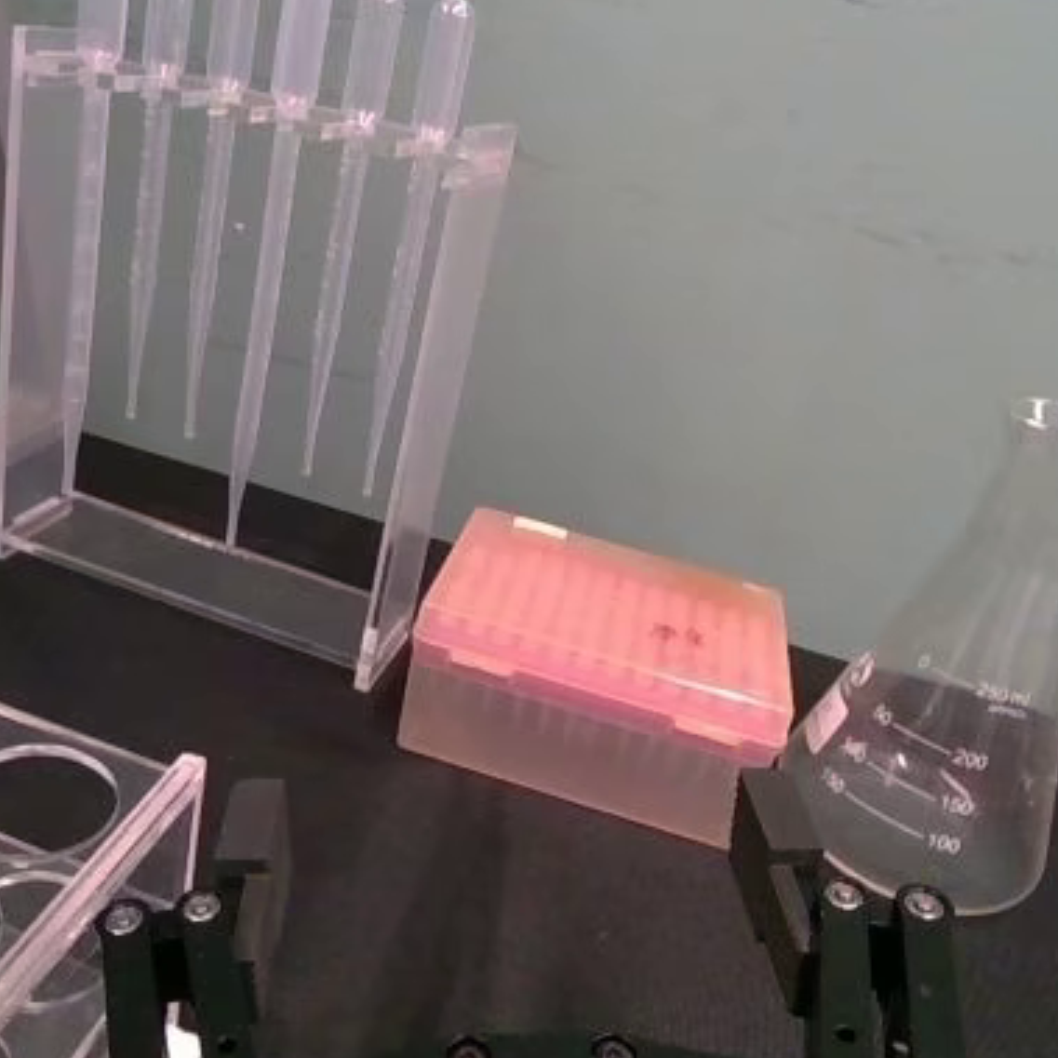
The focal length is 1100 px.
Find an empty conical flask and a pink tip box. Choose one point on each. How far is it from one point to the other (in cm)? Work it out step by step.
Empty conical flask: pixel (958, 718), depth ≈ 31.9 cm
Pink tip box: pixel (598, 665), depth ≈ 32.7 cm
Gap in the image plane ≈ 10.5 cm
Depth gap = 32.7 - 31.9 = 0.8 cm
Total distance = √(gap in the image plane² + depth gap²) = √(10.5² + 0.8²) = 10.5 cm
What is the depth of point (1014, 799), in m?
0.32
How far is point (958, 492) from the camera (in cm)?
72.5
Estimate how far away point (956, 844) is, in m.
0.32
